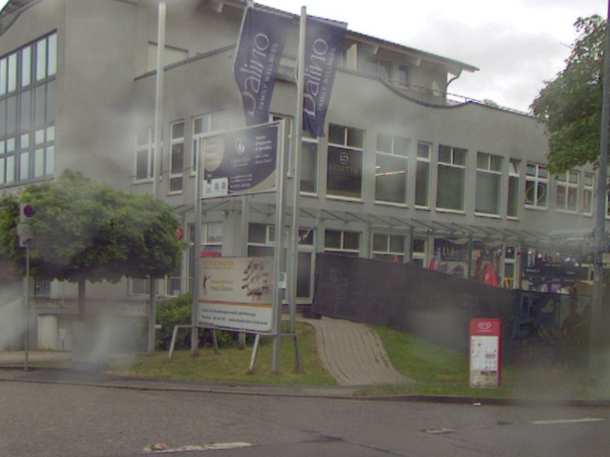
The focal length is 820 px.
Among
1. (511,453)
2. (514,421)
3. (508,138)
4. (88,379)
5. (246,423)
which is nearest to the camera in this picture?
(511,453)

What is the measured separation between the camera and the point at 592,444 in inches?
366

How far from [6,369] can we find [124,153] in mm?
16948

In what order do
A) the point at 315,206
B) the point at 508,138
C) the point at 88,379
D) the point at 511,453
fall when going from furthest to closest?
the point at 508,138
the point at 315,206
the point at 88,379
the point at 511,453

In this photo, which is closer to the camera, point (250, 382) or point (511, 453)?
point (511, 453)

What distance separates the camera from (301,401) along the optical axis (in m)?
11.5

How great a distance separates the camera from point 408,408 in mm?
11449

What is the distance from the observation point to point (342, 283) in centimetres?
2472

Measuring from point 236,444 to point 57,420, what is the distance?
2220 mm

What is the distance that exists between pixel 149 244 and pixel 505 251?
76.8 ft

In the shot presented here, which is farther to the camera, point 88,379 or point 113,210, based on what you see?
point 113,210

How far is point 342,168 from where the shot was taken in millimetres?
30812

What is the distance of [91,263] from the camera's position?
17116 millimetres

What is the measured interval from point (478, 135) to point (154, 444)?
3007 centimetres

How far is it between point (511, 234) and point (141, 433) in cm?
3136

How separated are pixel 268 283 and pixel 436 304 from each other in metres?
6.98

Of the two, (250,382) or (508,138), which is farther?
(508,138)

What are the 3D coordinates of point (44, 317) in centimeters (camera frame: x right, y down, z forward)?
(-887, 286, 2702)

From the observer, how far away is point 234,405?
35.6ft

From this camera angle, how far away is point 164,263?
1802 cm

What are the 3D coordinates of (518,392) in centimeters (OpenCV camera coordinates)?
(328, 249, 1341)

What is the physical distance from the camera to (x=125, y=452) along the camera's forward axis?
7.55 m

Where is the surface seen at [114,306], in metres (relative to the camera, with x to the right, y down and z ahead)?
(-6.71, 2.60, 28.24)
